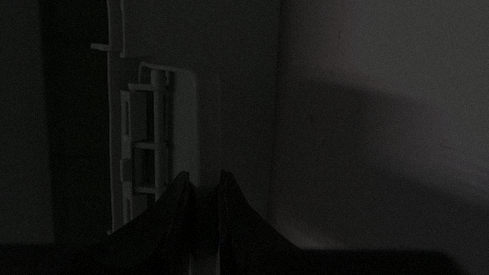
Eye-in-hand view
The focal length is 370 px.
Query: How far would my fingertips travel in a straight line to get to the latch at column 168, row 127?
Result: 2.6 centimeters.
